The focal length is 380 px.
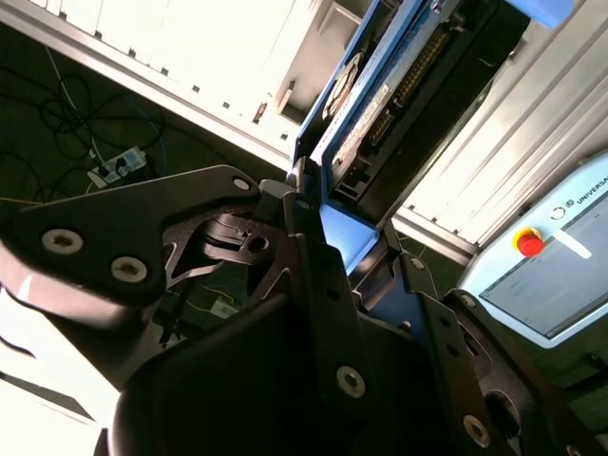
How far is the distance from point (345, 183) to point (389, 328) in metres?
0.059

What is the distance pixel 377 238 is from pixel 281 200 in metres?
0.041

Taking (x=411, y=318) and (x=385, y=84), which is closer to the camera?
(x=411, y=318)

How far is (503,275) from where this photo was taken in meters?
0.524

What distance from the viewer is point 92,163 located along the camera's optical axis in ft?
4.515

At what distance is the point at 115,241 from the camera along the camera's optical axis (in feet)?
0.240

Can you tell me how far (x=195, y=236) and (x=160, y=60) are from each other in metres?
0.399

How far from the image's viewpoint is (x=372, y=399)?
67mm

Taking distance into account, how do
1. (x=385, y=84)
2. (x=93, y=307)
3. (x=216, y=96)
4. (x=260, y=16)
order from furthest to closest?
(x=216, y=96) > (x=260, y=16) > (x=385, y=84) > (x=93, y=307)

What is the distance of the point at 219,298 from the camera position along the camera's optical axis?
1647 millimetres

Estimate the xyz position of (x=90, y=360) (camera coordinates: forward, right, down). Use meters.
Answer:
(0.063, -0.036, 0.023)

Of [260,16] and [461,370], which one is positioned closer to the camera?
[461,370]

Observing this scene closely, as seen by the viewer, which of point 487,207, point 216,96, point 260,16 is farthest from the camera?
point 487,207

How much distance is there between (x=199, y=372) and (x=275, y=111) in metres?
0.403

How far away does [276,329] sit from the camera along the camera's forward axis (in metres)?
0.079

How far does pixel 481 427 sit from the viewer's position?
74 millimetres

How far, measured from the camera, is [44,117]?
1296 millimetres

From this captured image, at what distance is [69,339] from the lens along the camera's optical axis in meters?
0.064

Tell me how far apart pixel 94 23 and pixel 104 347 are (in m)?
0.464

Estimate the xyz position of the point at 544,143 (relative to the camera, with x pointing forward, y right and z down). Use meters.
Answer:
(0.462, 0.301, -0.102)

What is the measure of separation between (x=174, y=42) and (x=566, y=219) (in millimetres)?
523

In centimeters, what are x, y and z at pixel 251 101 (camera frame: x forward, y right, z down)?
(45.0, -6.2, -15.0)
